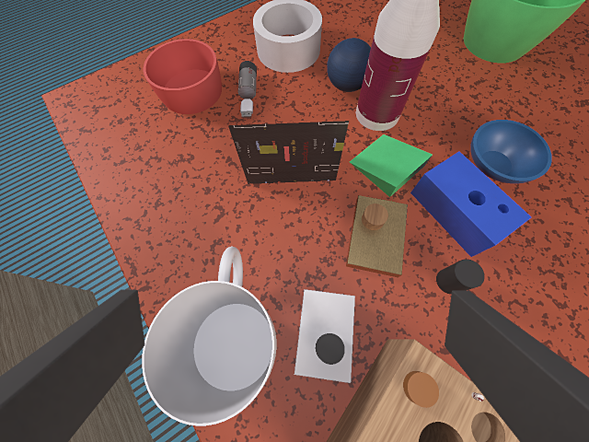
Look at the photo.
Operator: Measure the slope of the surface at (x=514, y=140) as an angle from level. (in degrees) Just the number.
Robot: 51
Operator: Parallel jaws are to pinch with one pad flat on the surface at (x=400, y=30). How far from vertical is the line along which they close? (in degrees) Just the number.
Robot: 64
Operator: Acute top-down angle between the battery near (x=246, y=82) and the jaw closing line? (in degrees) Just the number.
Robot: 88
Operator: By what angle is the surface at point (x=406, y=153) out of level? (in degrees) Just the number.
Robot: 20
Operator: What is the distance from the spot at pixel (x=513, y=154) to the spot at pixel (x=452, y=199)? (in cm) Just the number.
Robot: 14.7
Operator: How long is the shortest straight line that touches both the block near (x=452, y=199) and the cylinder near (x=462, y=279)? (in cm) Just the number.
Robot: 2.8
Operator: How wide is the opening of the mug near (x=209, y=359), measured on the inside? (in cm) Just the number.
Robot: 9.4
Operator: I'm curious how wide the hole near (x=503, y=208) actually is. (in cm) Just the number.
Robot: 1.1
